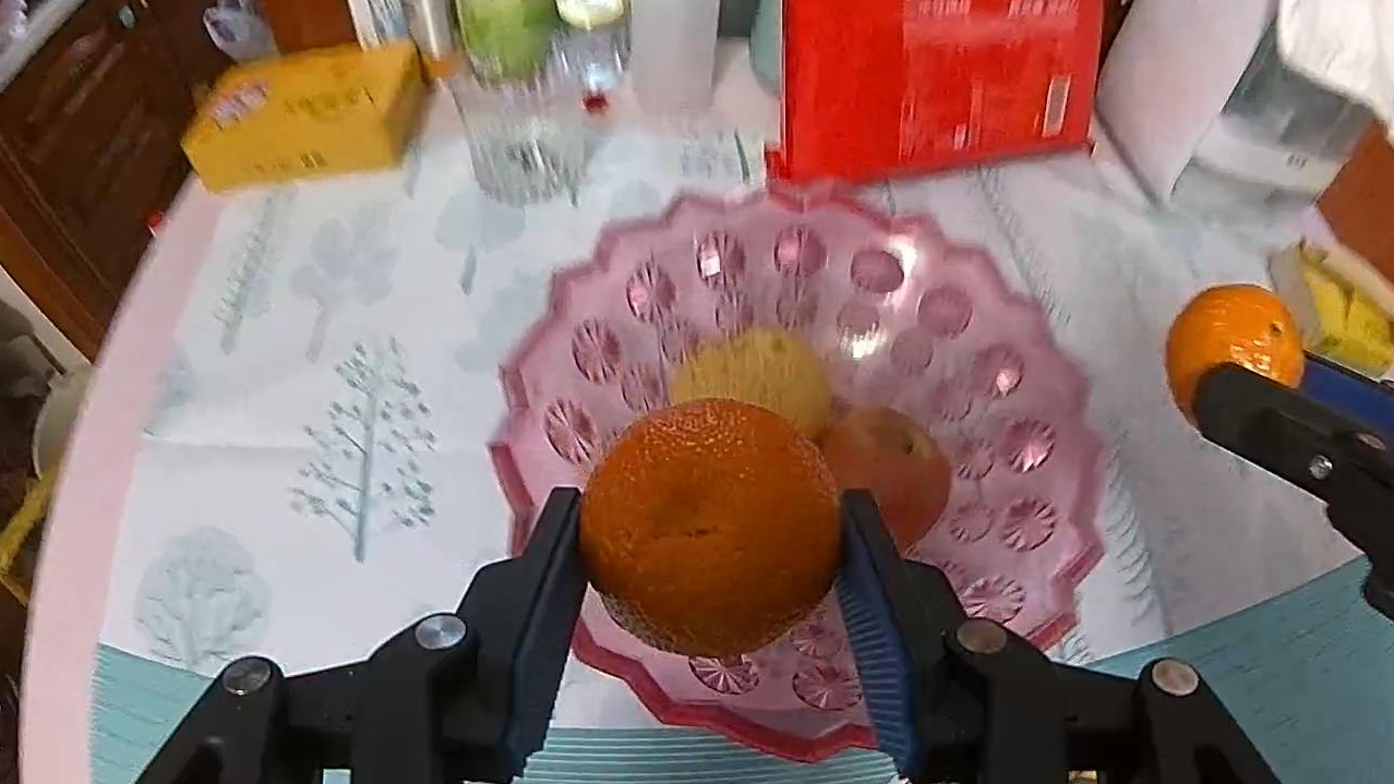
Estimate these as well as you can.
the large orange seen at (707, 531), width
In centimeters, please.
4.2 centimeters
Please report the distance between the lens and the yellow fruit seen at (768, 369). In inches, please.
11.1 inches
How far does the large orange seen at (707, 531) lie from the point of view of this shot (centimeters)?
9.7 centimeters
